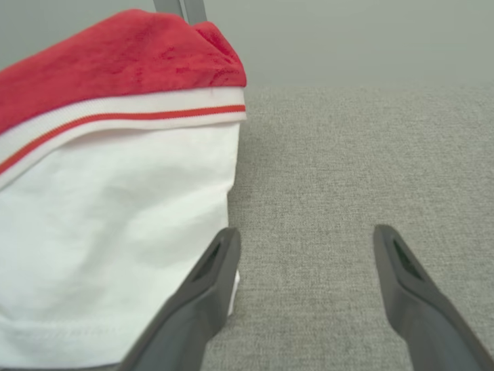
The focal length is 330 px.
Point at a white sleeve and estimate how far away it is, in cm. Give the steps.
Pixel: (63, 251)
Endpoints: (71, 142), (87, 366)
Apparent size = √((87 - 71)² + (366 - 142)²) = 225 px
Physical size ≈ 9.0 cm
Distance = focal length × physical size / apparent size = 330 × 9.0 / 225 = 13.2 cm
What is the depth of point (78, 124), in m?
0.139
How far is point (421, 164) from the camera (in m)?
0.210
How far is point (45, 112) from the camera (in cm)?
13.6
